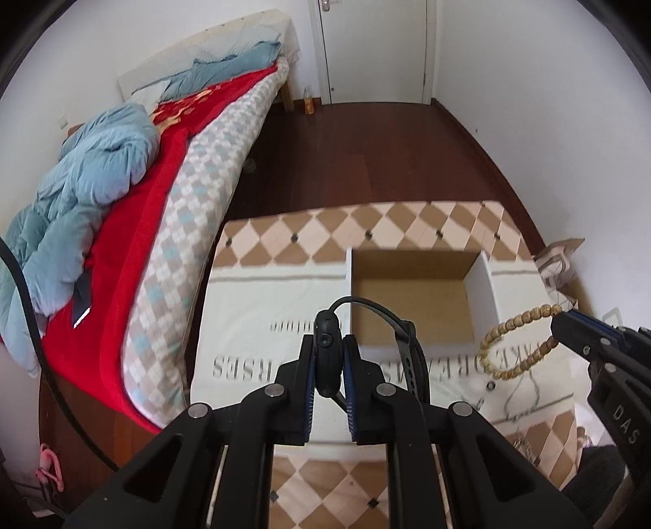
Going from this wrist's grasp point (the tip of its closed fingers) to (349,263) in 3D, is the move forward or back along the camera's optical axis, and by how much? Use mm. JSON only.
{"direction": "forward", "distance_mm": 158}

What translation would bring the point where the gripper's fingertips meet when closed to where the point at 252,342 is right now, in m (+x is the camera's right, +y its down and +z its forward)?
(-0.103, 0.057, 0.192)

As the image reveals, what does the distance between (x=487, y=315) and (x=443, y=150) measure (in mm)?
1390

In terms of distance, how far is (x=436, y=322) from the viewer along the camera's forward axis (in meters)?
0.310

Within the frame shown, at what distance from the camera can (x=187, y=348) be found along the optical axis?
1.313 feet

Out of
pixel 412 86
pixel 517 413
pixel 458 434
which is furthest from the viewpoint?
pixel 412 86

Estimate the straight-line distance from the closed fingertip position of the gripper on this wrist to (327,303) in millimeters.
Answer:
212

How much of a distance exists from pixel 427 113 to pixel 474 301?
1942mm

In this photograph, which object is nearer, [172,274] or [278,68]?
[172,274]

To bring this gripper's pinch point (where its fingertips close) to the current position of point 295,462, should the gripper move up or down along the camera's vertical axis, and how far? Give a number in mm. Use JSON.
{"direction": "down", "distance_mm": 188}

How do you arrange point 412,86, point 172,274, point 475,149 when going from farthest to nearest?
point 412,86 > point 475,149 > point 172,274

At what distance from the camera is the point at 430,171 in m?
1.157

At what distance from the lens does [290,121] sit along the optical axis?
1604 mm

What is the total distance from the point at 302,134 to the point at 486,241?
1458 millimetres

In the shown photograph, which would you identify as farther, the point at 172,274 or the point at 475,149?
the point at 475,149

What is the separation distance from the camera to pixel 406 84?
1.540 meters

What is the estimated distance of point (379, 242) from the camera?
388 millimetres

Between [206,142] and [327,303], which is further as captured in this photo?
[206,142]

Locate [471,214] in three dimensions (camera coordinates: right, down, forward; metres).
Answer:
(0.270, -0.115, 0.403)

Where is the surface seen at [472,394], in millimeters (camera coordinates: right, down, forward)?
(185, 152, 254)

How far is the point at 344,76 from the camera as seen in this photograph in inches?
59.69

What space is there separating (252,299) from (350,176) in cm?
99.8

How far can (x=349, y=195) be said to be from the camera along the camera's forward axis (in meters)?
1.097

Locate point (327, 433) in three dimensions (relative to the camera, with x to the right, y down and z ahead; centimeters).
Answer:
(0.0, 18.7, 25.3)

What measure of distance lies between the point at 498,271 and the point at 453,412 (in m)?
0.371

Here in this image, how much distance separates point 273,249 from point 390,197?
32.71 inches

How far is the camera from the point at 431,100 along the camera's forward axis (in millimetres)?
1643
